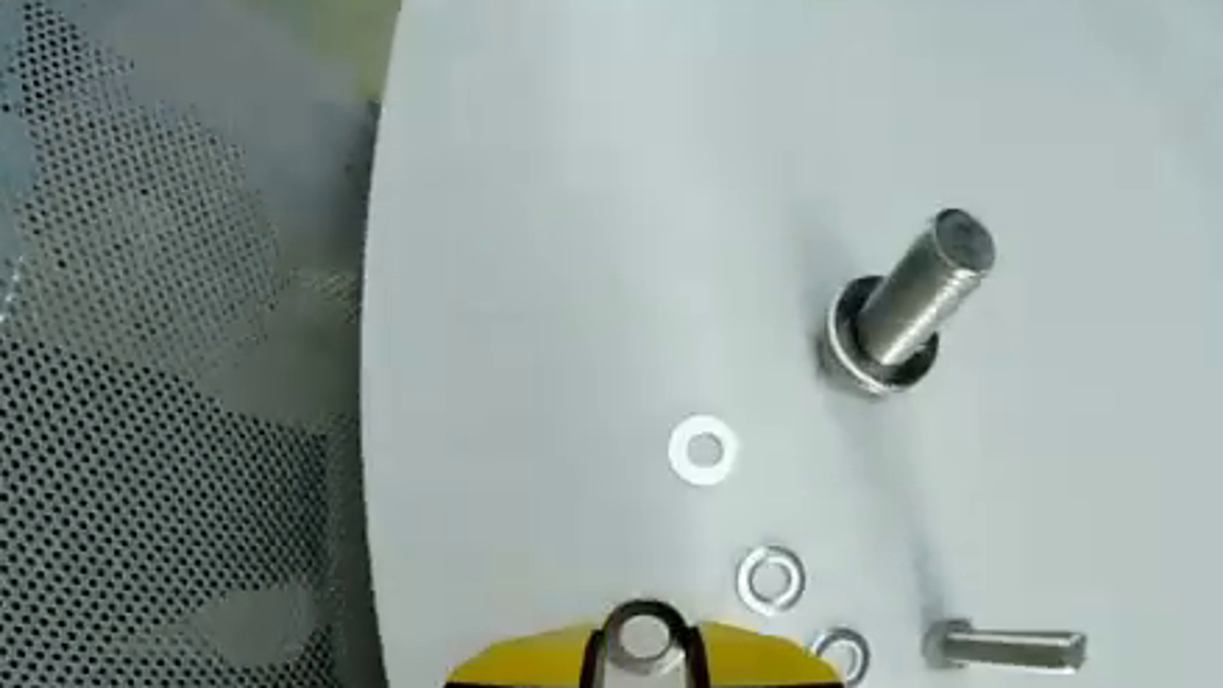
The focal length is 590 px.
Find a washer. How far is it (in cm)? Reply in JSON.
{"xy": [700, 424], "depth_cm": 17.1}
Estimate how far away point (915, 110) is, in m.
0.215
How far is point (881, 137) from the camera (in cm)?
20.9
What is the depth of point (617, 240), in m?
0.194
